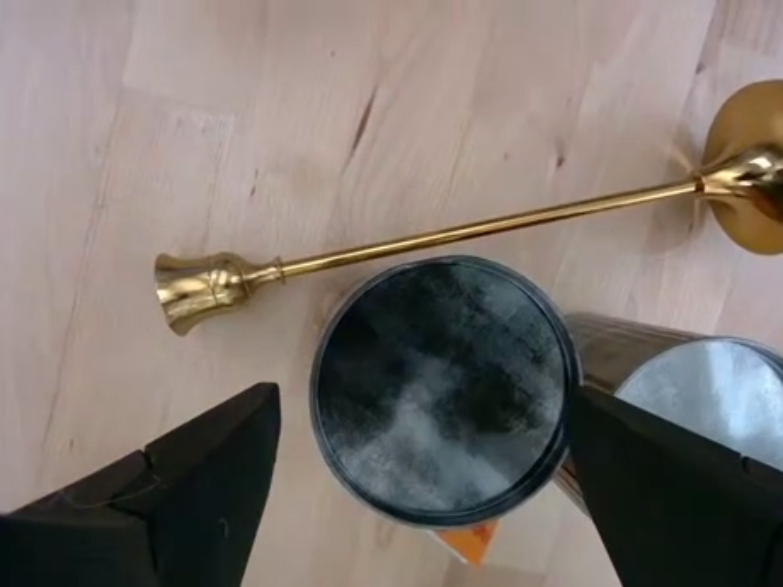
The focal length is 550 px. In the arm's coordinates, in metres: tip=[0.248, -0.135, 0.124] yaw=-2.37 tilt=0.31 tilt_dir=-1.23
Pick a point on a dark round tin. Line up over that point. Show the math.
Dark round tin: at (445, 385)
Spot straight below the gripper: (383, 369)
Gap right in the picture: about 0.018 m
Gap up in the picture: about -0.005 m
Picture right, in the arm's axes = (cos(yaw), sin(yaw)) = (cos(-2.37), sin(-2.37)) = (-0.717, -0.697)
Picture up, in the arm's axes = (-sin(yaw), cos(yaw)) = (0.697, -0.717)
Move = gap right * picture right + gap up * picture up = 0.018 * (-0.717, -0.697) + (-0.005) * (0.697, -0.717) = (-0.016, -0.009) m
Target = tip + move = (0.248, -0.135) + (-0.016, -0.009) = (0.232, -0.144) m
Distance to move = sqrt((-0.016)^2 + (-0.009)^2) = 0.018 m
Lined up already (within 0.02 m)? 0.018 < 0.02, so yes
